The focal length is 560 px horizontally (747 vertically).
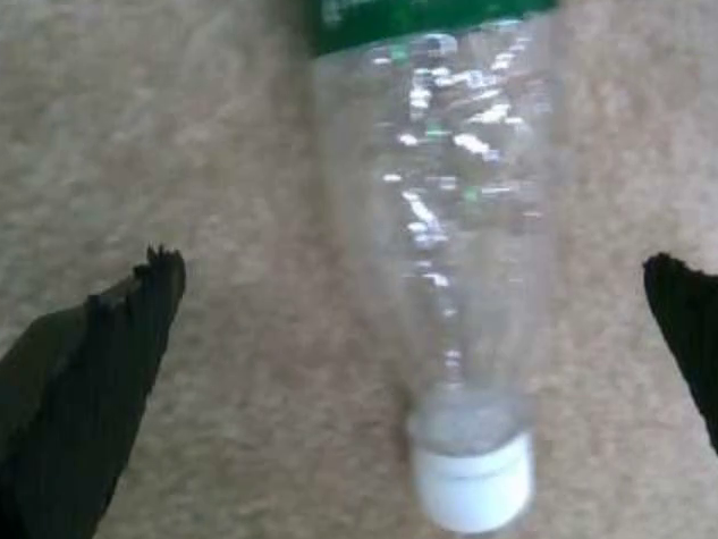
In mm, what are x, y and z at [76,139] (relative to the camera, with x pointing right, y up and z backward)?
(-60, 21, -119)

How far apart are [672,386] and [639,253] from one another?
0.171ft

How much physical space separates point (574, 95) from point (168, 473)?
174mm

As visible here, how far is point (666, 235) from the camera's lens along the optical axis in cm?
24.6

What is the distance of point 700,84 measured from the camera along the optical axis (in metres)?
0.26

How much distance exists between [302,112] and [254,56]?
0.053 ft

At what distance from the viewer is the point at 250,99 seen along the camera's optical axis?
140 mm

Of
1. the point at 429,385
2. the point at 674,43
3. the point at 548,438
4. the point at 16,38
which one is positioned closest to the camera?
the point at 16,38

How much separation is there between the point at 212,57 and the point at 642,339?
0.20m

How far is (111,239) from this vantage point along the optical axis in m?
0.12

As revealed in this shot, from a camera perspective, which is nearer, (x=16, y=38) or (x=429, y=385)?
(x=16, y=38)

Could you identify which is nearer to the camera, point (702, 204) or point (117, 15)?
point (117, 15)

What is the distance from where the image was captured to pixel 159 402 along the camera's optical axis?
128mm

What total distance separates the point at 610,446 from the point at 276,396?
0.15m

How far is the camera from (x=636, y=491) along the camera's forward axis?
232mm

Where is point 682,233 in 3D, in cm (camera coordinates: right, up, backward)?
(15.1, 1.3, -25.3)

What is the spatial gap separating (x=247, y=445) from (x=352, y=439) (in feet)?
0.10

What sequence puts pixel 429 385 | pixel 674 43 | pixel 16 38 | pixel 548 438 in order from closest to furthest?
pixel 16 38 < pixel 429 385 < pixel 548 438 < pixel 674 43

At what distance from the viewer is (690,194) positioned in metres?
0.26

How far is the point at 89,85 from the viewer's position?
4.75 inches

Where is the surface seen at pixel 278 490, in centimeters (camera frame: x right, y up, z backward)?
(-2.1, -4.3, -14.4)

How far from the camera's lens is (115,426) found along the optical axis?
9.2 centimetres

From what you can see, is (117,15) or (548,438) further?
(548,438)
